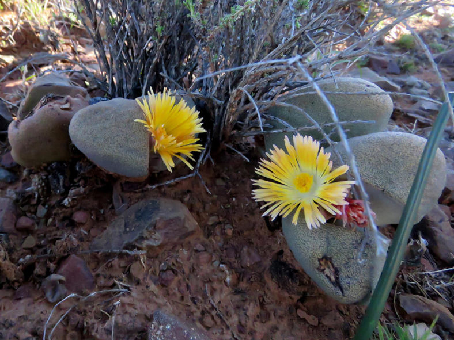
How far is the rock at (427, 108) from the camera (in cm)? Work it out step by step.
Opposite edges: (412, 105), (439, 109)
Actual size ≈ 3.4 cm
Size in the image = √((439 - 412)² + (109 - 105)²) = 27 px
Focal length ≈ 340 px
Distance from the camera = focal length · actual size / size in the image = 340 · 3.4 / 27 = 42.8 cm
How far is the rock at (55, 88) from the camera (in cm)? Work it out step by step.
Opposite edges: (16, 116), (88, 94)
Actual size ≈ 5.6 cm
Size in the image = √((88 - 16)² + (116 - 94)²) = 75 px
Distance from the camera = focal length · actual size / size in the image = 340 · 5.6 / 75 = 25.4 cm
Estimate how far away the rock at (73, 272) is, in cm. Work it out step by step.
Opposite edges: (66, 258), (88, 293)
Actual size ≈ 2.4 cm
Size in the image = √((88 - 66)² + (293 - 258)²) = 41 px
Distance from the camera = focal length · actual size / size in the image = 340 · 2.4 / 41 = 19.9 cm
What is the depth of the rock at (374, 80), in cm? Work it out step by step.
Opposite edges: (352, 69), (400, 89)
Actual size ≈ 6.7 cm
Size in the image = √((400 - 352)² + (89 - 69)²) = 52 px
Distance from the camera = focal length · actual size / size in the image = 340 · 6.7 / 52 = 43.8 cm
